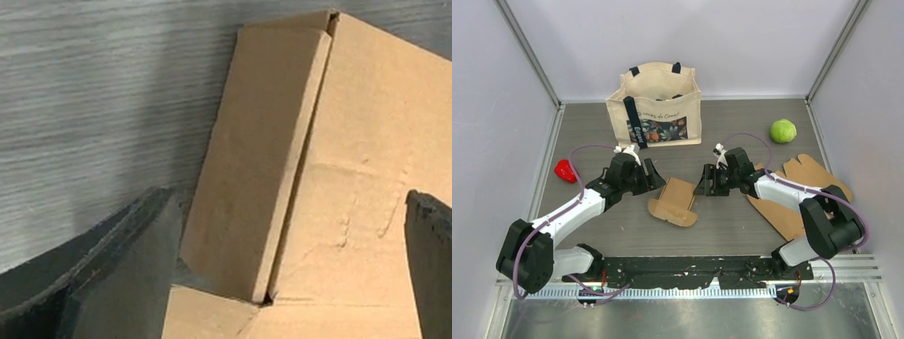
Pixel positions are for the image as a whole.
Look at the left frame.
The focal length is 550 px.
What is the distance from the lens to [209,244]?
21.8 centimetres

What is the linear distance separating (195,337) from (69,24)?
117 millimetres

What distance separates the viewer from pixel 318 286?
0.655 feet

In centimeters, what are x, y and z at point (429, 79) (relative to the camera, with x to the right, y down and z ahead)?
(8.0, -3.5, 20.7)

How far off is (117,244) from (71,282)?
19 millimetres

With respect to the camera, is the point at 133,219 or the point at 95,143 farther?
the point at 95,143

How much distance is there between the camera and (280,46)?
19.8cm

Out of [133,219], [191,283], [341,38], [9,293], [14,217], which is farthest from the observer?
[191,283]

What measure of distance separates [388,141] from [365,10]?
89 millimetres

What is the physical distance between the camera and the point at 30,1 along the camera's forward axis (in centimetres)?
19.3

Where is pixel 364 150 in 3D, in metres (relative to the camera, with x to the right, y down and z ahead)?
(0.050, -0.007, 0.196)

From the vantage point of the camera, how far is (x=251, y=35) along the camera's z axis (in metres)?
0.217

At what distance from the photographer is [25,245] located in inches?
8.40

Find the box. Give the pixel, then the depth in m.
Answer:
(344, 185), 0.195 m

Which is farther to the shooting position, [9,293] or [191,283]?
[191,283]

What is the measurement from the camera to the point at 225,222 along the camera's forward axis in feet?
0.689

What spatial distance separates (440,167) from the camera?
218mm

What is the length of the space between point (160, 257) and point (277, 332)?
0.081m
